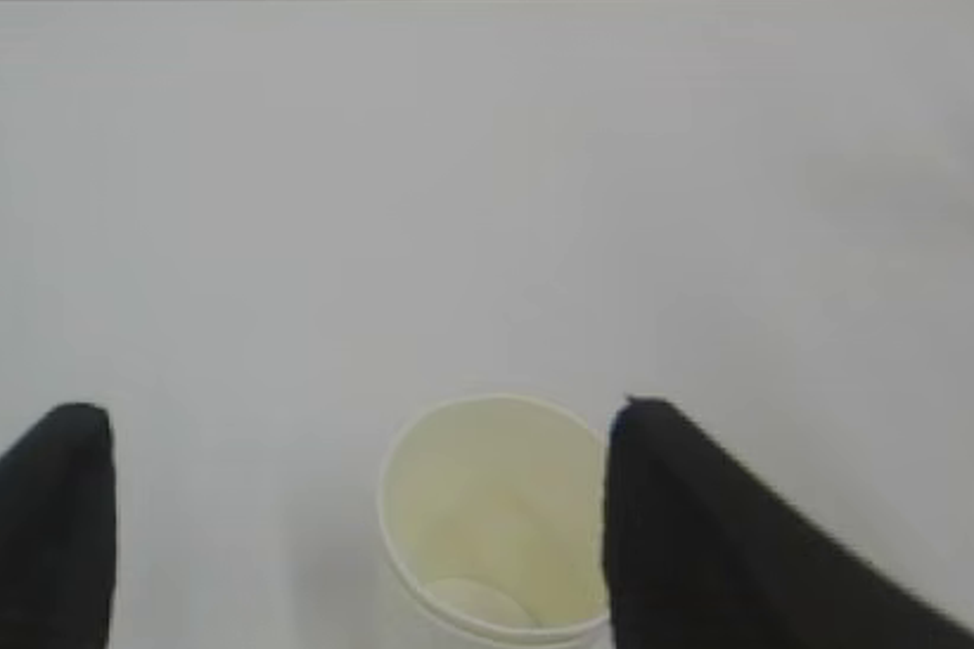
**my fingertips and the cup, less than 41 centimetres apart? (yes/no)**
Yes

